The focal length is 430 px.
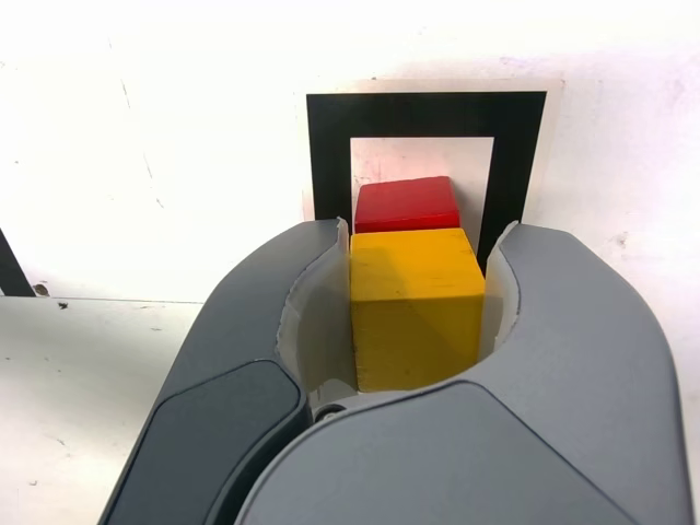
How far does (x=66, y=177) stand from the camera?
8.10 inches

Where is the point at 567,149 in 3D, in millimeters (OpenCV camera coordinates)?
(93, -48, 179)

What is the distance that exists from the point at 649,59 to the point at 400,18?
0.312ft

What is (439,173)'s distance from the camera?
0.189 meters

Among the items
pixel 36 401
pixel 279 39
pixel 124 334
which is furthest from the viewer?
pixel 36 401

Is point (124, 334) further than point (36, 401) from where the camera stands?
No

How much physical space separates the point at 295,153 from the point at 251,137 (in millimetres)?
21

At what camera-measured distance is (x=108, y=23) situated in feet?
0.553

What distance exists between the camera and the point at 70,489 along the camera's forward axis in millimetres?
356

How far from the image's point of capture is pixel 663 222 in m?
0.192

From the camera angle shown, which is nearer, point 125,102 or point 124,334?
point 125,102

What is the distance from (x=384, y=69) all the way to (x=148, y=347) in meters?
0.209

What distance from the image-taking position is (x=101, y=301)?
0.245 meters

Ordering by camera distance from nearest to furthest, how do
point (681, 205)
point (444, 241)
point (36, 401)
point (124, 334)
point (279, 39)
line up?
1. point (444, 241)
2. point (279, 39)
3. point (681, 205)
4. point (124, 334)
5. point (36, 401)

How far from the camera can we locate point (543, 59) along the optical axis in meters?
0.162

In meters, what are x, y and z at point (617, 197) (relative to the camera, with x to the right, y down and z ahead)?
(0.120, -0.029, 0.188)

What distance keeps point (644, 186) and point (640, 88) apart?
4.3cm

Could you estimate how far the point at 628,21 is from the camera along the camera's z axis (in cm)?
15.4

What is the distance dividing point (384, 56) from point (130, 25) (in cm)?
10.2

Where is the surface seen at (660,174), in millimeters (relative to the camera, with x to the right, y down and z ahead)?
(134, -38, 181)

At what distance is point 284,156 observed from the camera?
7.52 inches

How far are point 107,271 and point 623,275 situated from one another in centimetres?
26.9

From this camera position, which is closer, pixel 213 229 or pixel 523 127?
pixel 523 127
